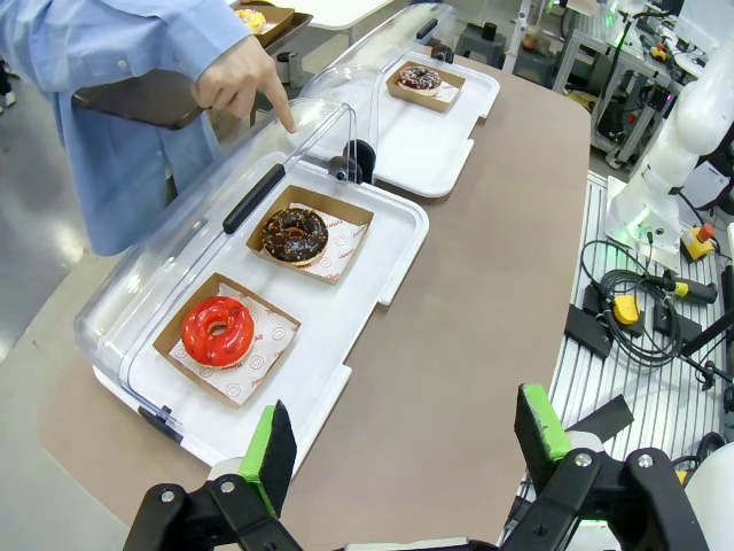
In the real scene, the choc donut seen at [295, 235] and the brown table seen at [482, 288] are separated by 10.9 inches, point to point.
Depth-wise, of the white plastic tray seen at [384, 235] and the glossy red donut seen at [219, 331], the nearer is the glossy red donut.
In camera coordinates, the brown table seen at [482, 288] has a depth of 23.0 inches.
